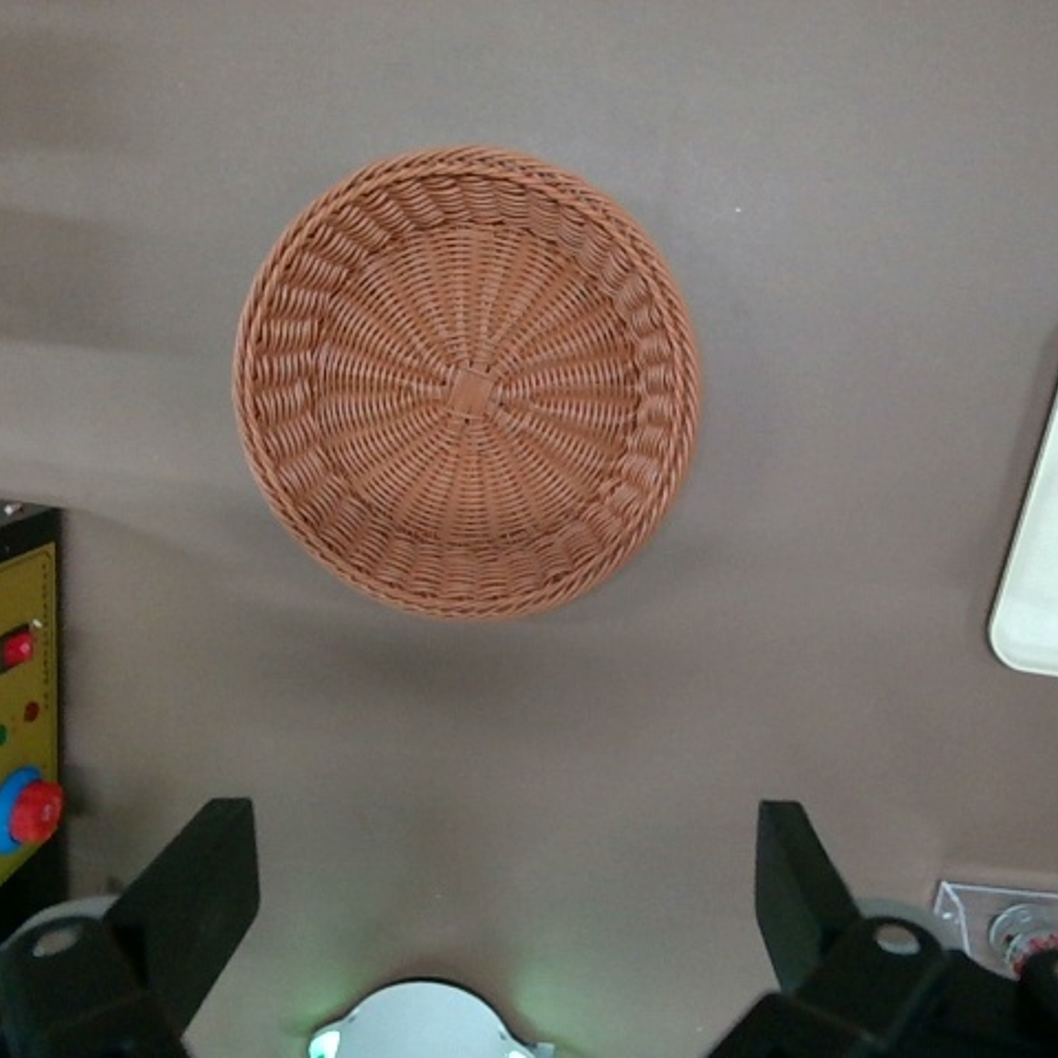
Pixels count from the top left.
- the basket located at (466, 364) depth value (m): 0.571
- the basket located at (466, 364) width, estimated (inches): 11.4
